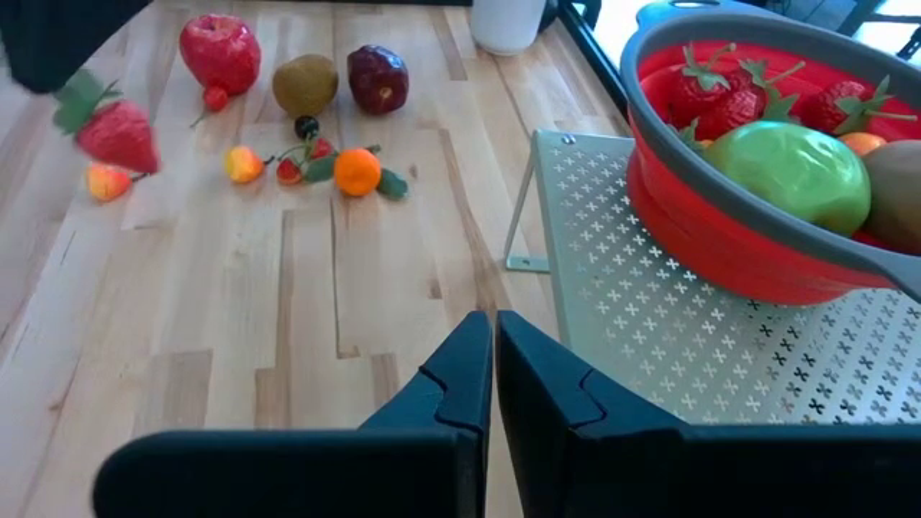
3D distance between the green apple seen at (x=785, y=171) and the kiwi seen at (x=307, y=84): 43 cm
the kiwi breadth: 7 cm
camera-to-green apple distance: 21 cm
depth of the kiwi: 48 cm
